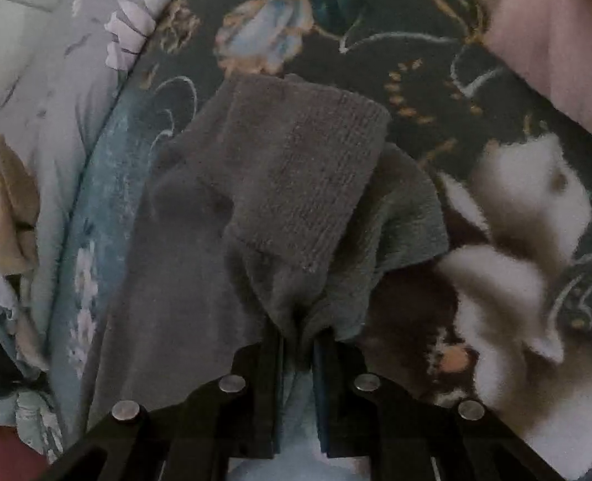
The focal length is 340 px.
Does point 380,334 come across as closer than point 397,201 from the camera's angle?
No

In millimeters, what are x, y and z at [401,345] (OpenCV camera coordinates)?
(39, 39, 118)

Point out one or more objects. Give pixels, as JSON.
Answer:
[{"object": "light blue-grey floral quilt", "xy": [95, 33]}]

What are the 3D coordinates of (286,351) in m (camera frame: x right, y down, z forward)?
(-0.003, 0.034, 0.099)

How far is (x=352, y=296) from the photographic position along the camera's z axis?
9.8cm

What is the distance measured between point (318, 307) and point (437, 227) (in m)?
0.046

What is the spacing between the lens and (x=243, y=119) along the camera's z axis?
0.117 m

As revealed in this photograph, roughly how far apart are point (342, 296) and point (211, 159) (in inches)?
2.85

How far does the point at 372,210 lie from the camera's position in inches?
3.79

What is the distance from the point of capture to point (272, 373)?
3.18 inches

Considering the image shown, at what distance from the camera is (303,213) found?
95 mm

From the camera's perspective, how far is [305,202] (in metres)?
0.096

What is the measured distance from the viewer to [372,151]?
93 millimetres

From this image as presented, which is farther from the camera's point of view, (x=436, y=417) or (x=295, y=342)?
(x=295, y=342)

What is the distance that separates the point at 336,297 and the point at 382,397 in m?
0.035

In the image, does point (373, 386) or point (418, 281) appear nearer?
point (373, 386)

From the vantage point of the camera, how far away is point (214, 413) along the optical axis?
0.213 feet

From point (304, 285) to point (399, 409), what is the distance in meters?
0.044
